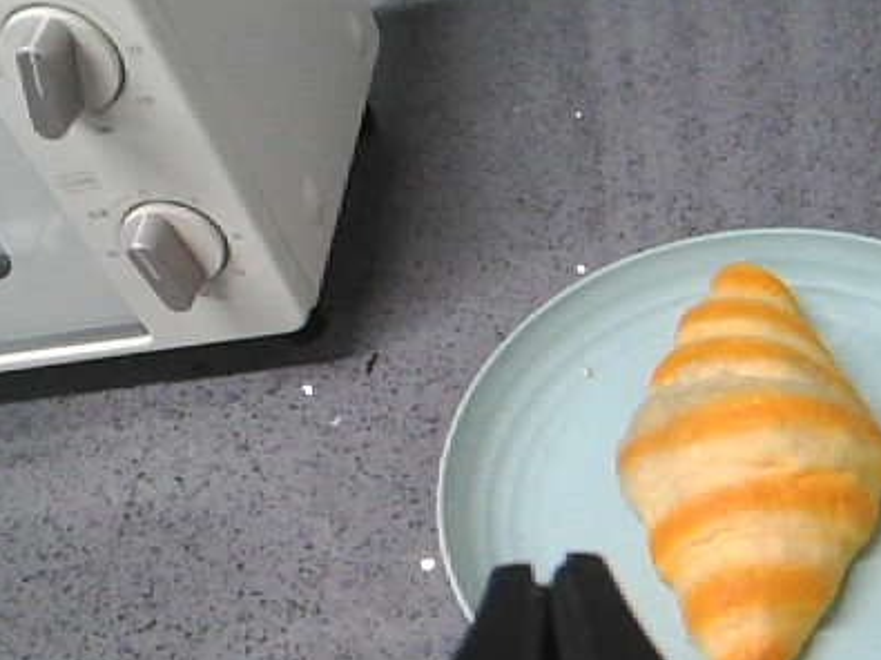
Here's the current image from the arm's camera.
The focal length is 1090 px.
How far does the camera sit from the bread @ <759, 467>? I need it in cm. 31.0cm
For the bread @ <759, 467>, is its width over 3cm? yes
